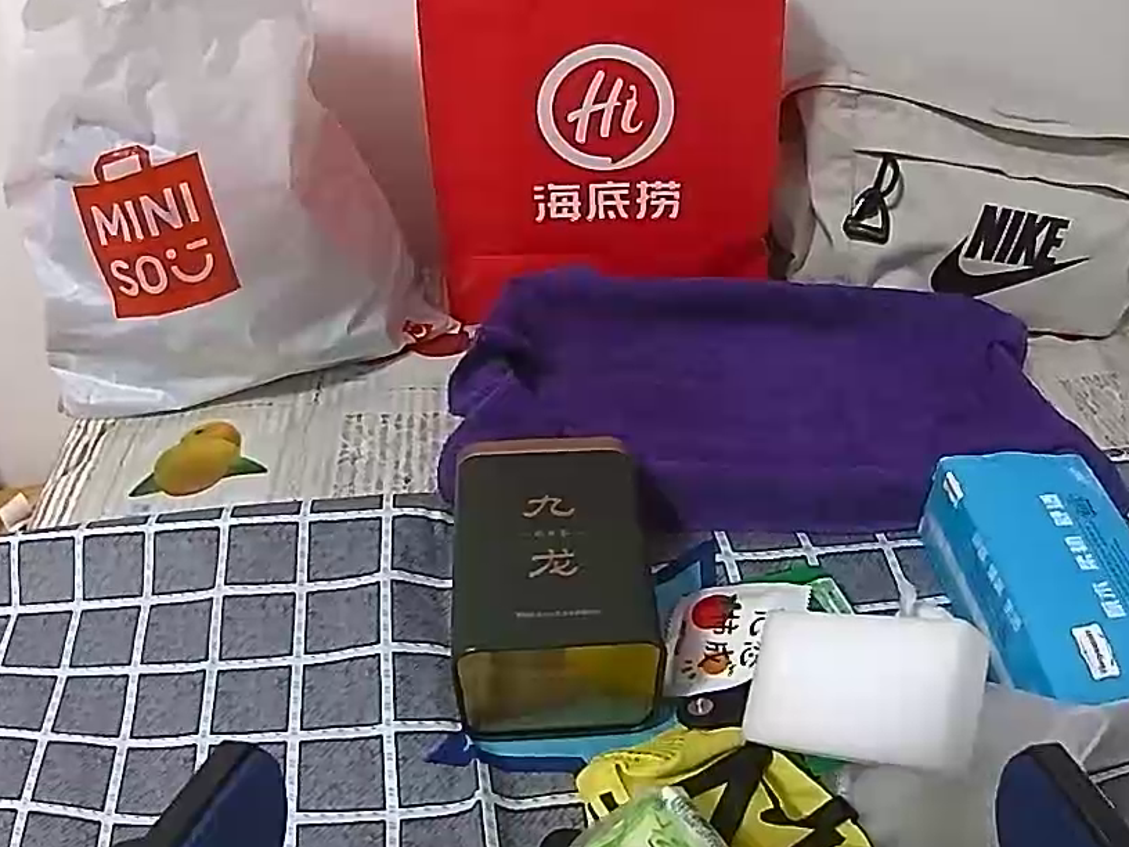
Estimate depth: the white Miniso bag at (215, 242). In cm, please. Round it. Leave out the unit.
42

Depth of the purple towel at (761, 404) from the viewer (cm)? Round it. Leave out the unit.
52

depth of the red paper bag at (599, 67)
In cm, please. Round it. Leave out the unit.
47

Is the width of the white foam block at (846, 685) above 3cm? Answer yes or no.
Yes.

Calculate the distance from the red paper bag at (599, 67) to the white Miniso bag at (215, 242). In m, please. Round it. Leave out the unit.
0.25

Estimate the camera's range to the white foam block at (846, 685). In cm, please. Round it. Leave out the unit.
28

